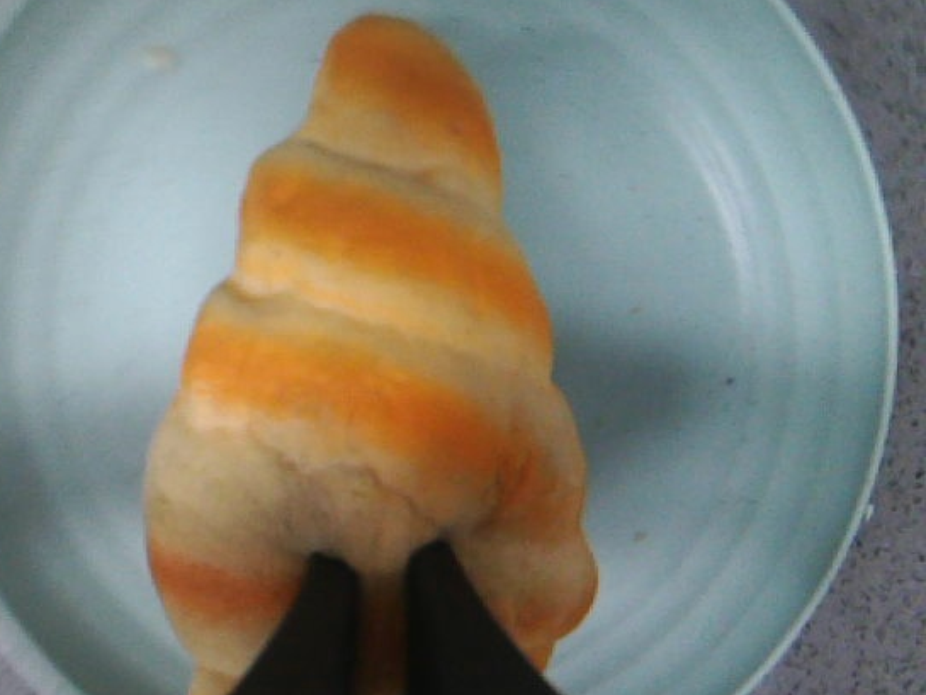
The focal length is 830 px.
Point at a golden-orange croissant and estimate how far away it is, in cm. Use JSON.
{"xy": [369, 406], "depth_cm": 11.7}
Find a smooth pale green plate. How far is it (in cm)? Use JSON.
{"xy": [694, 206], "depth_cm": 20.4}
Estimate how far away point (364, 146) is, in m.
0.132
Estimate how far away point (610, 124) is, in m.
0.198
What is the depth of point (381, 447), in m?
0.116
